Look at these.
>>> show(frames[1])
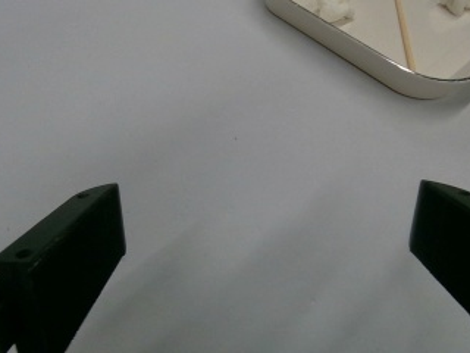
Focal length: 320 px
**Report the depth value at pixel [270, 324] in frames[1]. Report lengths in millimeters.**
111

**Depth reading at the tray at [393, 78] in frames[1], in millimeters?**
168

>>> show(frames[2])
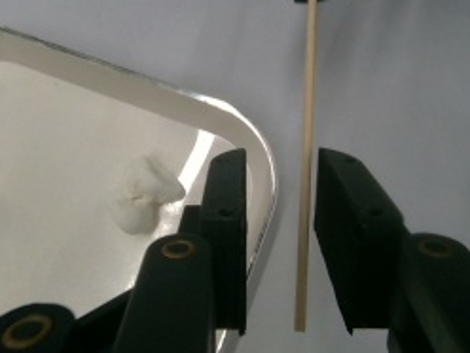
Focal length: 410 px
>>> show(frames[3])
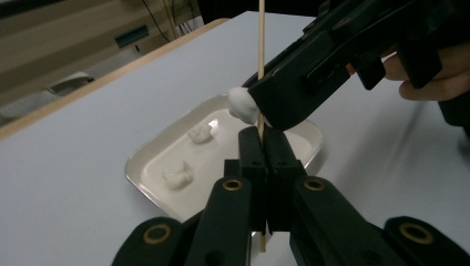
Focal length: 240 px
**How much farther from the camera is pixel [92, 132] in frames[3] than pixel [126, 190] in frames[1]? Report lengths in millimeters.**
179

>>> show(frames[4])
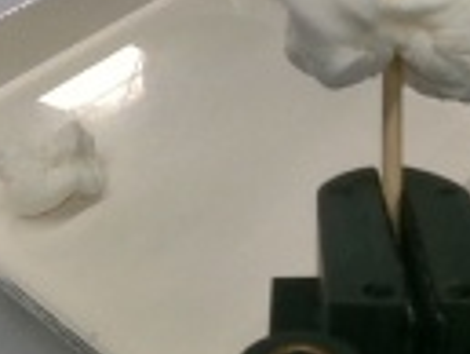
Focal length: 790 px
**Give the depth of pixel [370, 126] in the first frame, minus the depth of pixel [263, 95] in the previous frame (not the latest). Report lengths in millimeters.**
67

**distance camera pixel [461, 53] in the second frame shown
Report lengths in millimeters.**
162

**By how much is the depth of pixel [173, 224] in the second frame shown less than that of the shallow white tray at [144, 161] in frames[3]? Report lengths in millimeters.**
93

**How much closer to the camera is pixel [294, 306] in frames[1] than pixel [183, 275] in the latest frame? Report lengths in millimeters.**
80

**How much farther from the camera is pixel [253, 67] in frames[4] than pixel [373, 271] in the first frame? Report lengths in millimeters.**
130

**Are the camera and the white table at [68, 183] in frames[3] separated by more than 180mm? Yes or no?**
yes

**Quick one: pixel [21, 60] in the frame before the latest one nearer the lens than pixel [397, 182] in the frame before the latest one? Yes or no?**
no

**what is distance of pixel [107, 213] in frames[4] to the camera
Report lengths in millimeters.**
210

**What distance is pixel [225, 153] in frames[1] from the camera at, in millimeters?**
150

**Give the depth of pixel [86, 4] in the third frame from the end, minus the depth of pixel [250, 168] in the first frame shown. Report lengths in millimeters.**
29

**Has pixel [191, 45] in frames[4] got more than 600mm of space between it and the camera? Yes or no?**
no

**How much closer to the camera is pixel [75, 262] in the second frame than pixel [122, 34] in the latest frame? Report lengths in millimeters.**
111

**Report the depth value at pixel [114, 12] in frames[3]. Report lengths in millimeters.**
1187

